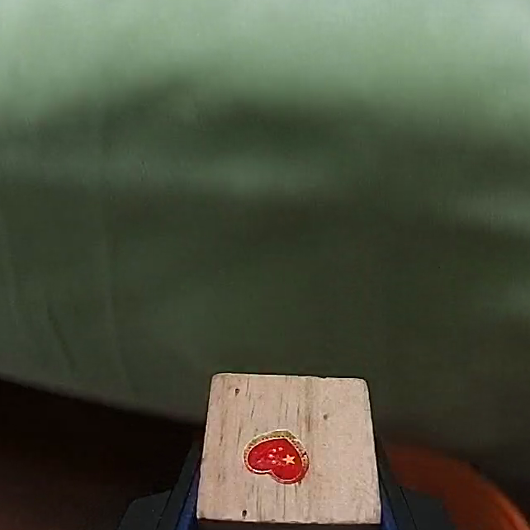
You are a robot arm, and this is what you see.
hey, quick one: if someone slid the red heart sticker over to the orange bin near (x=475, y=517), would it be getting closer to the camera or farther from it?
farther

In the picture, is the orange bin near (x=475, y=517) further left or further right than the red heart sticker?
right

